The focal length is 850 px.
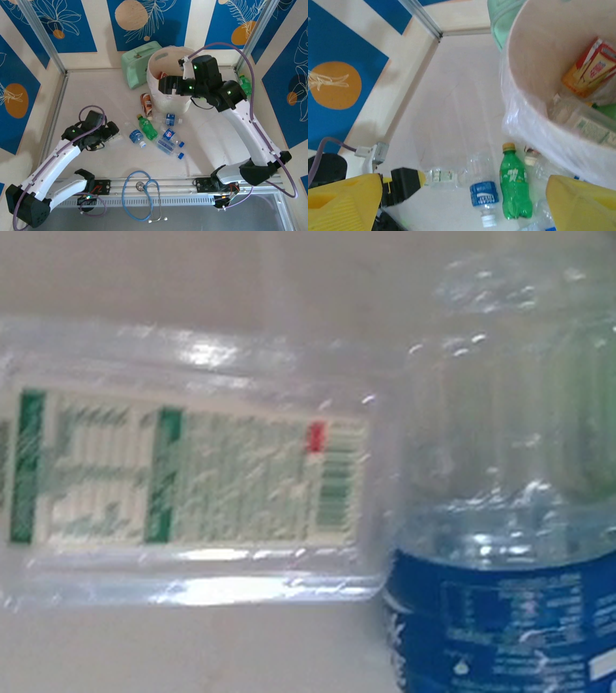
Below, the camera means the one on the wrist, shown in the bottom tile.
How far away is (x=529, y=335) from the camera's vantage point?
0.663 feet

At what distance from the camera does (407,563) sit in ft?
0.734

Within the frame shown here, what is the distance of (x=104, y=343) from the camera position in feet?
0.675

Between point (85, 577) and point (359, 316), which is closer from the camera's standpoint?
point (85, 577)

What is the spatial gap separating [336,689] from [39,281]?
0.477ft

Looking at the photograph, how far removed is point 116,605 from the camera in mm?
218

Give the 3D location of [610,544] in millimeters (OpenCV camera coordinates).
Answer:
(71, 19, 215)

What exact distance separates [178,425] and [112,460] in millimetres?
14

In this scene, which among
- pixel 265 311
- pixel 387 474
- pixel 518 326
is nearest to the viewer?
pixel 387 474

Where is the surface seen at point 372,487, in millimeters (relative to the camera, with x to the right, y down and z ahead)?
(12, 5, 176)

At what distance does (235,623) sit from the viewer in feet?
0.775

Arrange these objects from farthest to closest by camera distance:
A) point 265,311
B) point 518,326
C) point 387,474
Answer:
point 265,311 → point 518,326 → point 387,474

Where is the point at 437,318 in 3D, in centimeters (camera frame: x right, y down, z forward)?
(2.9, -3.4, 20.3)

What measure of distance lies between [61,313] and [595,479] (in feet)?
0.436

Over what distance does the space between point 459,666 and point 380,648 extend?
0.158ft

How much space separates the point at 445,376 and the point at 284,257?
56mm

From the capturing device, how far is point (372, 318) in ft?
0.795

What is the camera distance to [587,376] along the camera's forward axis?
207 mm

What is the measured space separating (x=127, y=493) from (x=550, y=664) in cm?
11.4

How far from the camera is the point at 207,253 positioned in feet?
0.706

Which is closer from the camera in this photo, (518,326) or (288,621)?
(518,326)

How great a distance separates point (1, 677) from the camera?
0.676 ft

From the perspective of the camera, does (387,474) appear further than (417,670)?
No
